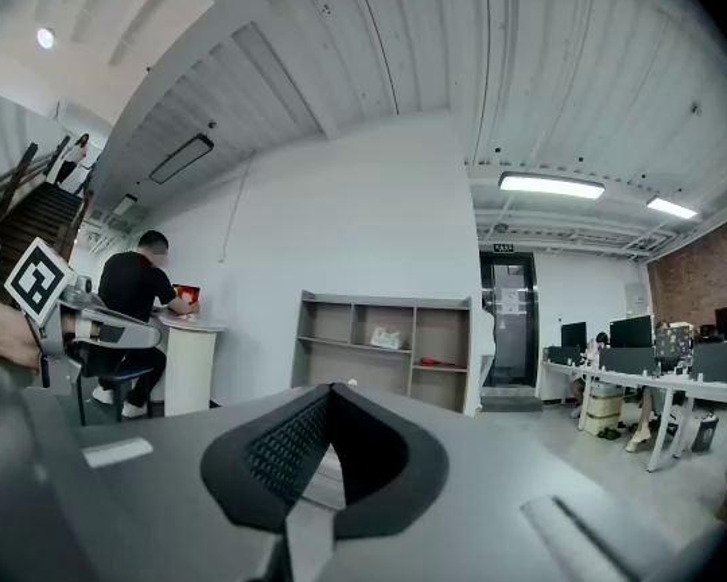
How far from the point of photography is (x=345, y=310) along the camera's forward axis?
1.17m

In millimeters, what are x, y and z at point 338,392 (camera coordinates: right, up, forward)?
(-11, -50, 93)

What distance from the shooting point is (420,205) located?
1185 mm

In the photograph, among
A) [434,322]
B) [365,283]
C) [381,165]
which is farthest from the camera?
[381,165]

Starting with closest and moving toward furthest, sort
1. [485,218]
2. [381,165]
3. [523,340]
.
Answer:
[381,165] → [485,218] → [523,340]

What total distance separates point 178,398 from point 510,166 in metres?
3.44

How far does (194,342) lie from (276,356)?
20.38 inches

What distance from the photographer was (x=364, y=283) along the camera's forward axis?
1.18 meters

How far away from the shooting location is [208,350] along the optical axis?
1012 mm

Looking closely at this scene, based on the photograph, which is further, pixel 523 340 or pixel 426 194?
pixel 523 340

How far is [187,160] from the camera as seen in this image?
4.360 ft

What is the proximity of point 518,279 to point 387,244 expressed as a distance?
3.10 metres

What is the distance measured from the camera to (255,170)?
1693mm

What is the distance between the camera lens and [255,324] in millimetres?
1313

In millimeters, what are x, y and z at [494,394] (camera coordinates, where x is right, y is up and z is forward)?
(2074, -1588, 2760)

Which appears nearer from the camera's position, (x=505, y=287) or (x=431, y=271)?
(x=431, y=271)

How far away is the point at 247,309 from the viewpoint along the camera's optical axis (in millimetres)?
1357

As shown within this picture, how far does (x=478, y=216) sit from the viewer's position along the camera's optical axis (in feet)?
8.18

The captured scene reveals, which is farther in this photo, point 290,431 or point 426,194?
point 426,194

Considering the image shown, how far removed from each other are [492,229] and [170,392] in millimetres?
3869

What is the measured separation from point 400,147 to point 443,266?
3.119ft

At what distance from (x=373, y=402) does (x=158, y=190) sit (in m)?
4.11

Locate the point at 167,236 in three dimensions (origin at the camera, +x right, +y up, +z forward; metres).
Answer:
(-2.664, 0.755, 1.992)
